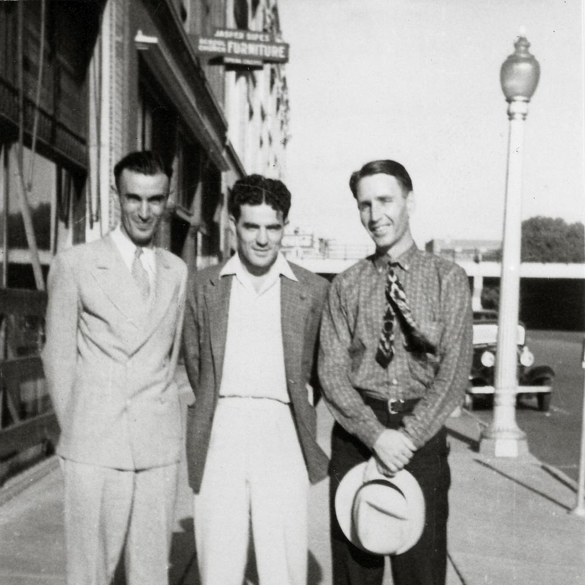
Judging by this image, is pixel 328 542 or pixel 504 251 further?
pixel 504 251

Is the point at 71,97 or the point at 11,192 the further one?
the point at 71,97

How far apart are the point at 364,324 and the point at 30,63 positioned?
4.90m

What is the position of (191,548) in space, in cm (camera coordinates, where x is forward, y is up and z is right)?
(500, -166, -66)

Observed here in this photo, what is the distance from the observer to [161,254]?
324 centimetres

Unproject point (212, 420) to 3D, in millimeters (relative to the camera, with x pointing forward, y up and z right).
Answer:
(3168, -527, -330)

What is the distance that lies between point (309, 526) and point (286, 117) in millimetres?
40420

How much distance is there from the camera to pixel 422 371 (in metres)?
3.01

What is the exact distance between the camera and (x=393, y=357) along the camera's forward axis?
3.00 metres

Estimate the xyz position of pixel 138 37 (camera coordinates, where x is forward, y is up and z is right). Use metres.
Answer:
(9.29, 3.07, -1.85)

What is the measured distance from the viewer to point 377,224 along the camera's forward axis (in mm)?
3055

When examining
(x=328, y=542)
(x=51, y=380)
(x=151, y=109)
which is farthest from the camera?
(x=151, y=109)

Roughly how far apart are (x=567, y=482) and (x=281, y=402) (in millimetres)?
4737

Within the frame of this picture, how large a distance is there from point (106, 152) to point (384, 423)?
6336 mm

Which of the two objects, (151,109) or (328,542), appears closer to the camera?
(328,542)

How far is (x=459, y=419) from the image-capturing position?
11.3 metres

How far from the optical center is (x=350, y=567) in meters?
3.05

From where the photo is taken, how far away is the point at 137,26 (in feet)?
30.9

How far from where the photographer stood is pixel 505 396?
26.5ft

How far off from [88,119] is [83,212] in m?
1.03

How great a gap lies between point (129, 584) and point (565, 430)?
9.04m

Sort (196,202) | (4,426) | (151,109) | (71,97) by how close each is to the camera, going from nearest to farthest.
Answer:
(4,426) < (71,97) < (151,109) < (196,202)

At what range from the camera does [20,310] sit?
643 centimetres
